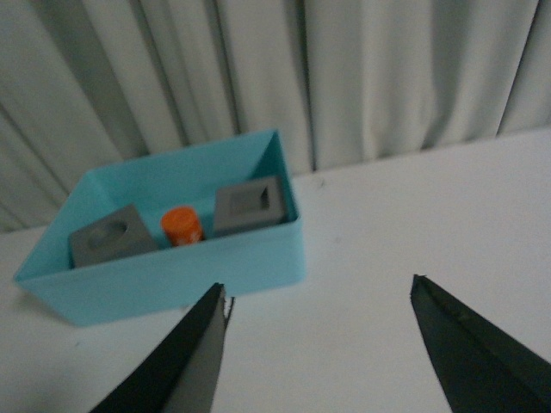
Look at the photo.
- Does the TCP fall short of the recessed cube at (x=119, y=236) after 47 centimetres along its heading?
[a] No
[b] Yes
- a
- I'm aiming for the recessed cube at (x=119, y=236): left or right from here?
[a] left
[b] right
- a
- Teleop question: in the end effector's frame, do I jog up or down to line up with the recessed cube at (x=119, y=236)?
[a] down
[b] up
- a
